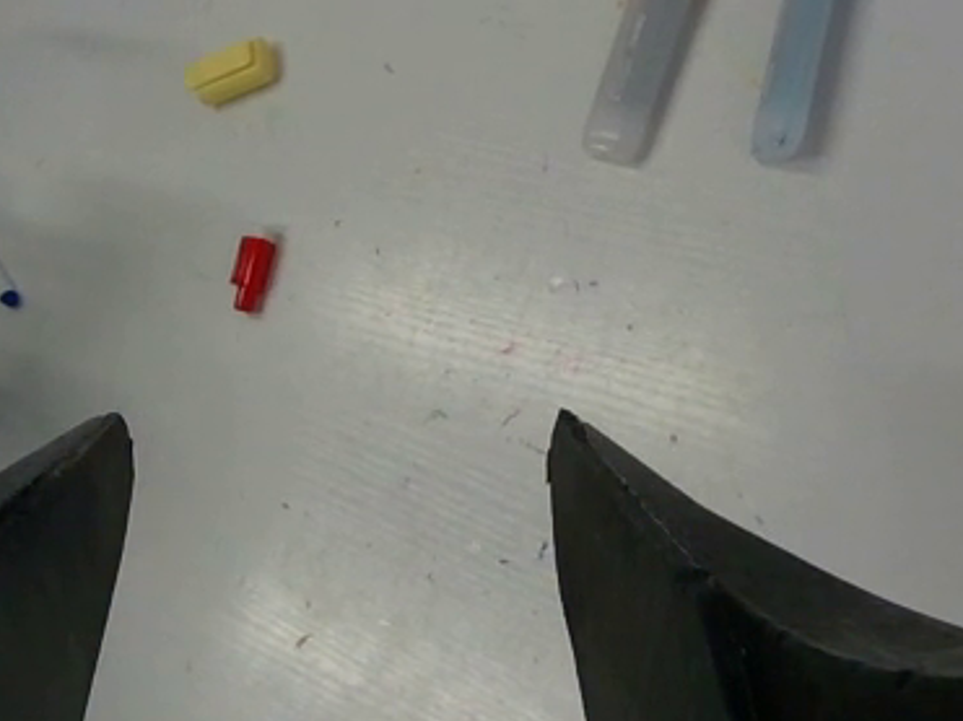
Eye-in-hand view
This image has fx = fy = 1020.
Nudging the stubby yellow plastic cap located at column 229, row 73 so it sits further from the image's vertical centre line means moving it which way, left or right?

left

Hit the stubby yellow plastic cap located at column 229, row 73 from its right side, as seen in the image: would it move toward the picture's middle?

no

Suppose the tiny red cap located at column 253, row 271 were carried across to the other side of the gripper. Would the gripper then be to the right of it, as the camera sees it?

no

